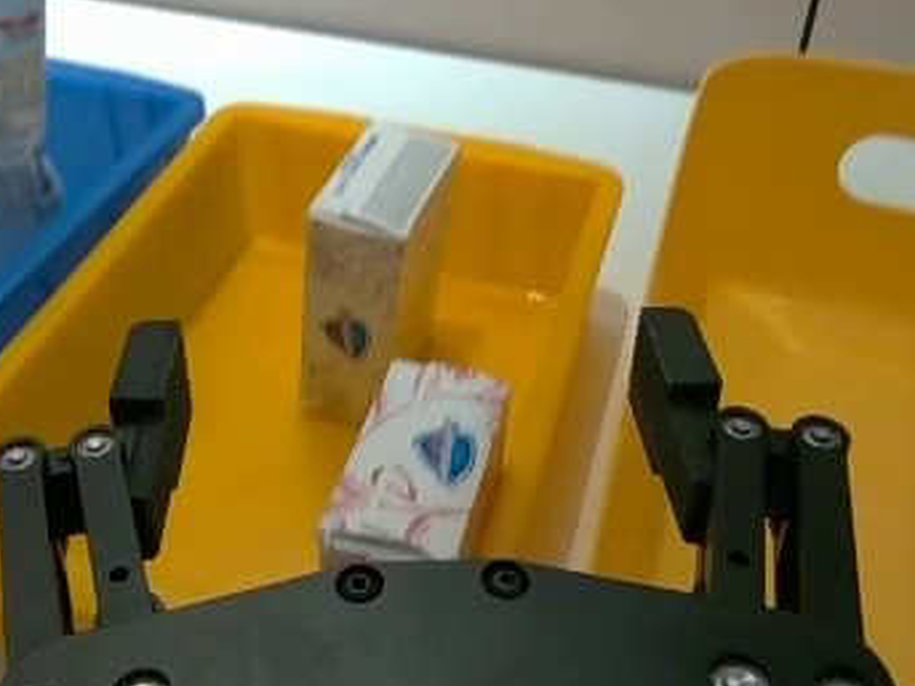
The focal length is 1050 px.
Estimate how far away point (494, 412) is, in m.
0.267
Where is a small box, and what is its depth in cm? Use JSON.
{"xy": [380, 214], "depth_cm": 33.4}
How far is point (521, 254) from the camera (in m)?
0.442
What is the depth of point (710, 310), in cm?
44.1
